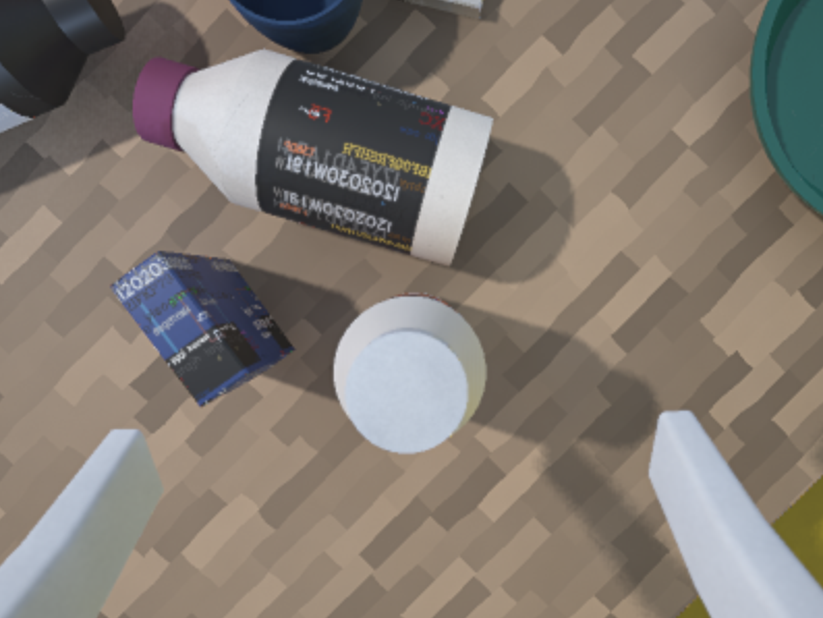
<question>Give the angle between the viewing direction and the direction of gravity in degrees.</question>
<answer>3</answer>
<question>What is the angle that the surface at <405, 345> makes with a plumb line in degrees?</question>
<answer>89</answer>
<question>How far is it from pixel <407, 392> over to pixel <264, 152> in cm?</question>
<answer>10</answer>
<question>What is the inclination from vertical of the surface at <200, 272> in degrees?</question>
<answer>0</answer>
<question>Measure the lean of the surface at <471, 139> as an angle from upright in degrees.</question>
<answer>61</answer>
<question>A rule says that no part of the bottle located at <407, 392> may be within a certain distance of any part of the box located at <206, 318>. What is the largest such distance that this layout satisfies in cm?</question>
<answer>3</answer>
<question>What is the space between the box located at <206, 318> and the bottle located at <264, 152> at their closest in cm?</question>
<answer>2</answer>
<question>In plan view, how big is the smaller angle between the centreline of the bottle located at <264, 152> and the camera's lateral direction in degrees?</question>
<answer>16</answer>
